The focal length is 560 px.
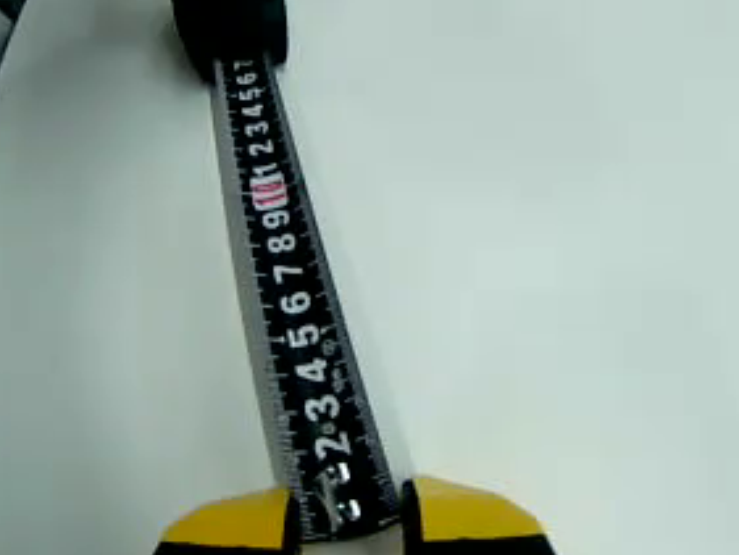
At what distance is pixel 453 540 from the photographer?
0.089 meters

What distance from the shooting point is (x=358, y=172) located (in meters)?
0.185

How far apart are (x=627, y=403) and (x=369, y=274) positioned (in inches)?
3.28

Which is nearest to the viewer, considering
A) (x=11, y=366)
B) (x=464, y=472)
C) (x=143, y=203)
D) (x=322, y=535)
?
(x=322, y=535)

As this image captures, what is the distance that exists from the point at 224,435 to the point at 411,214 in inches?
3.45

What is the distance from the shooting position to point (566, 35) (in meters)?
0.219

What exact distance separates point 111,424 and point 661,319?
0.163 m

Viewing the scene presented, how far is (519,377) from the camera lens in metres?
0.145

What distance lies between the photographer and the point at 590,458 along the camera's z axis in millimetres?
132

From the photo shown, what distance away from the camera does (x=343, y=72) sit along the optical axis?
0.212m

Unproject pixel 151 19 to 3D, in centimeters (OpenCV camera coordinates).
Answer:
(-11.3, -13.1, 25.0)

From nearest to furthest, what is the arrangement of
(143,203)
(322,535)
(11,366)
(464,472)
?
(322,535) → (464,472) → (11,366) → (143,203)

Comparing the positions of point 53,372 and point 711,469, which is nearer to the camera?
point 711,469

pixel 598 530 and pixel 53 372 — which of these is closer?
pixel 598 530

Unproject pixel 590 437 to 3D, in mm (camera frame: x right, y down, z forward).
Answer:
(58, 43, 135)

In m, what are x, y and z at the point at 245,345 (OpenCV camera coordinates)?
(-0.035, 0.020, 0.155)

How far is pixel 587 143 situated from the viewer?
186 millimetres

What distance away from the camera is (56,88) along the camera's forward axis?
22.8 centimetres

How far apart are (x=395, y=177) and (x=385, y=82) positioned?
5.0cm

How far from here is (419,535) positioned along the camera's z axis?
0.304 feet

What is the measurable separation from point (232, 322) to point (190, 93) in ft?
0.362

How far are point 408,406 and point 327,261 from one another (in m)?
0.047
